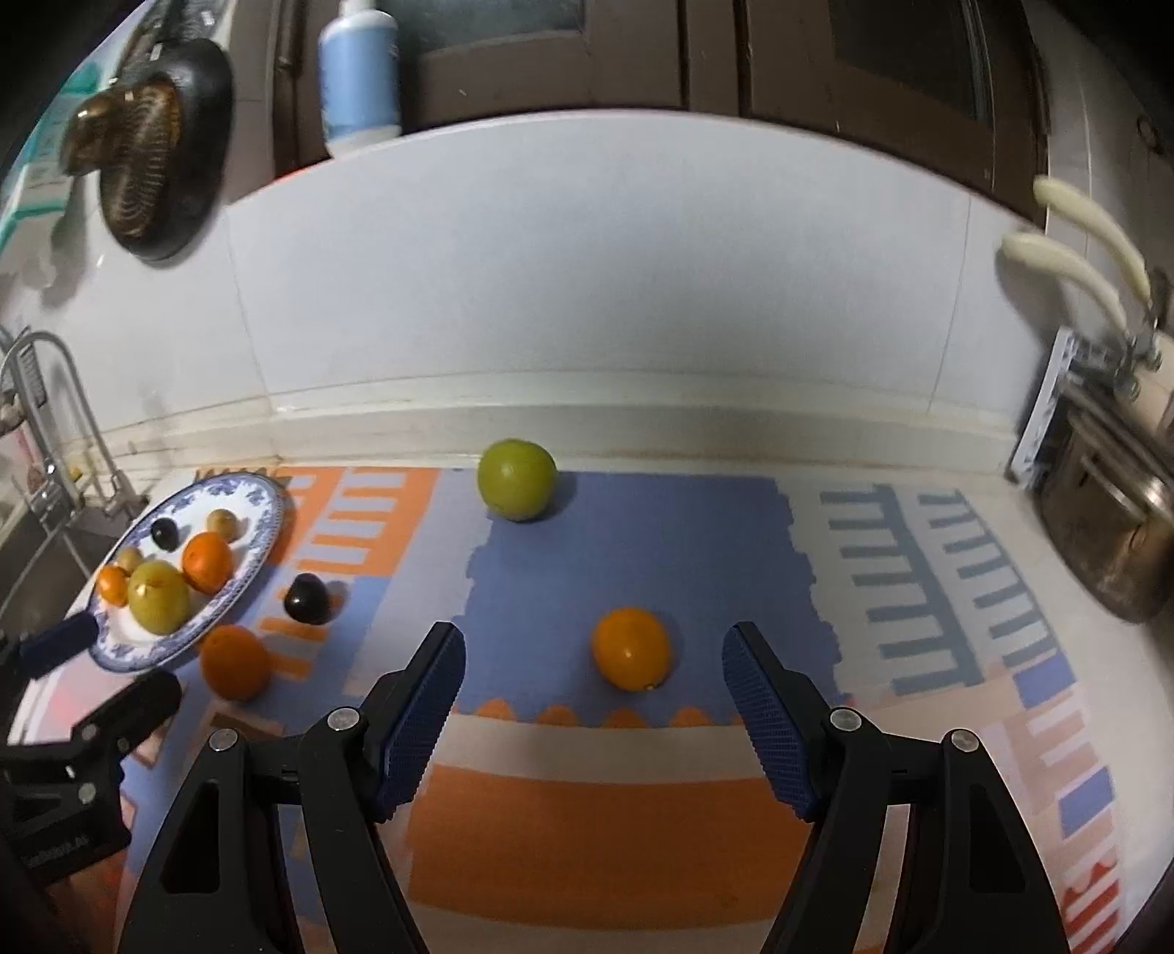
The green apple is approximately 4.9 cm in width.
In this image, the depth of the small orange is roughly 17.7 cm.
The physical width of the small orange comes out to 3.4 cm.
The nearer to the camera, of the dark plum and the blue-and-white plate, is the dark plum.
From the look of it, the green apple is 25.3 cm from the camera.
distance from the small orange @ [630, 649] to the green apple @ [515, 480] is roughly 12.1 cm
